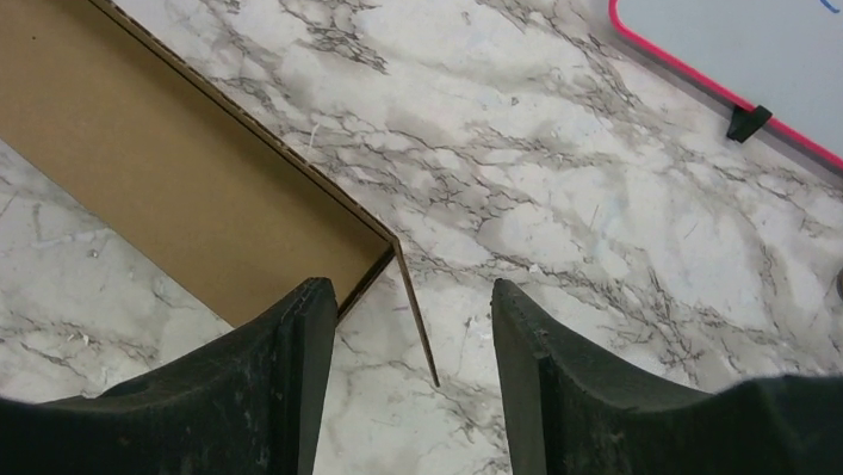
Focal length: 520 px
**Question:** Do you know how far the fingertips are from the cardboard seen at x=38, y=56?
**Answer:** Looks like 17 centimetres.

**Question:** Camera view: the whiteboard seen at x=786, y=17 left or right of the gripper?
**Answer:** The answer is right.

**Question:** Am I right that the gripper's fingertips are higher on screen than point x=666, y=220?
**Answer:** No.

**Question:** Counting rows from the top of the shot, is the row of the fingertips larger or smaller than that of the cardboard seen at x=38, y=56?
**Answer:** The row number is larger for the fingertips.

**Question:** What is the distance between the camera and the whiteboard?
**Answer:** I'd estimate 38 centimetres.

